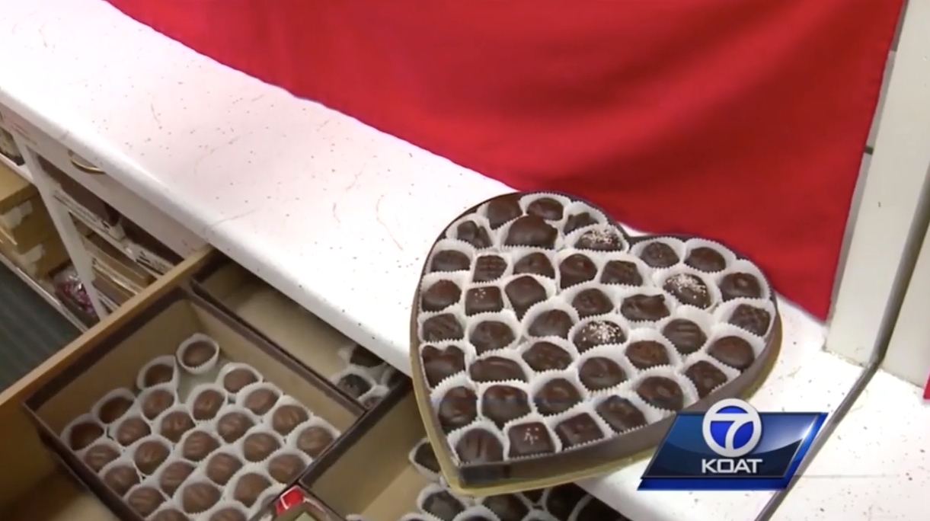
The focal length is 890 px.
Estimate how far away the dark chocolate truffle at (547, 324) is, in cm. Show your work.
Endpoints: (532, 322), (572, 324)
Real span ≈ 3.7 cm
Apparent span = √((572 - 532)² + (324 - 322)²) = 40 px
Depth = focal length · real span / apparent span = 890 · 3.7 / 40 = 82.3 cm
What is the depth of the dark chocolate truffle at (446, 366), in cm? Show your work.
Endpoints: (423, 366), (465, 366)
Real span ≈ 3.6 cm
Apparent span = 465 - 423 = 42 px
Depth = focal length · real span / apparent span = 890 · 3.6 / 42 = 76.3 cm
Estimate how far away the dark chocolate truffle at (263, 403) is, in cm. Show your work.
Endpoints: (272, 390), (255, 414)
Real span ≈ 3.4 cm
Apparent span = √((272 - 255)² + (414 - 390)²) = 29 px
Depth = focal length · real span / apparent span = 890 · 3.4 / 29 = 104.3 cm
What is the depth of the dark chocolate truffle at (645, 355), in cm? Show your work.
Endpoints: (626, 354), (668, 354)
Real span ≈ 3.6 cm
Apparent span = 668 - 626 = 42 px
Depth = focal length · real span / apparent span = 890 · 3.6 / 42 = 76.3 cm
